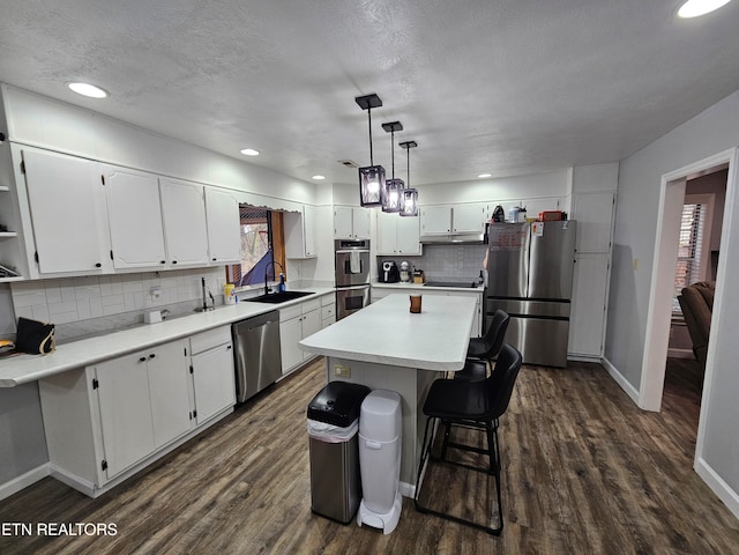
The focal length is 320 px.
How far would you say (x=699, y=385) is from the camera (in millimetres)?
3340

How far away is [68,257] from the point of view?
80.4 inches

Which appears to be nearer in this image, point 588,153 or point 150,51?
point 150,51

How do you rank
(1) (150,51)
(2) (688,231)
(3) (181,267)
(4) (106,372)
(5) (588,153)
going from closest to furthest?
(1) (150,51) → (4) (106,372) → (3) (181,267) → (5) (588,153) → (2) (688,231)

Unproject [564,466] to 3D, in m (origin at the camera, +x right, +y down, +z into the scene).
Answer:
(1.34, 1.30, 2.19)

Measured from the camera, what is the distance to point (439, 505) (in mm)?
1859

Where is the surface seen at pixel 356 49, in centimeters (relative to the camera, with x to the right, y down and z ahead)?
(-6, -105, 147)

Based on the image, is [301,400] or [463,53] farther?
[301,400]

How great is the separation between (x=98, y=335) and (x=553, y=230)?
447cm

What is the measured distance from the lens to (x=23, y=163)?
6.05ft

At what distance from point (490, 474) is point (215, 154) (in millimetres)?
3562

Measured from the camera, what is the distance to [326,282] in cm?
475

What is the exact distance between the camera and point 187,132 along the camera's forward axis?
2568mm

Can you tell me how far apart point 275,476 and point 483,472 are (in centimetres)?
139

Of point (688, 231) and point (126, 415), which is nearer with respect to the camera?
point (126, 415)

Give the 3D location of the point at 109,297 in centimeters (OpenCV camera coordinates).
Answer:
(-200, 16, 243)

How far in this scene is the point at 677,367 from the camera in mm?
3820

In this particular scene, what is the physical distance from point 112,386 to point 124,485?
2.20 ft

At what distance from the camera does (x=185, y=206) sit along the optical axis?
9.15ft

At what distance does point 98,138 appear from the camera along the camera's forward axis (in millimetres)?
2197

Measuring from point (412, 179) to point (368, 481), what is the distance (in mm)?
3821

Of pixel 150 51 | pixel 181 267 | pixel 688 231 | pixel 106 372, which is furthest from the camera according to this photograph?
pixel 688 231

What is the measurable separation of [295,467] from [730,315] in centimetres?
290
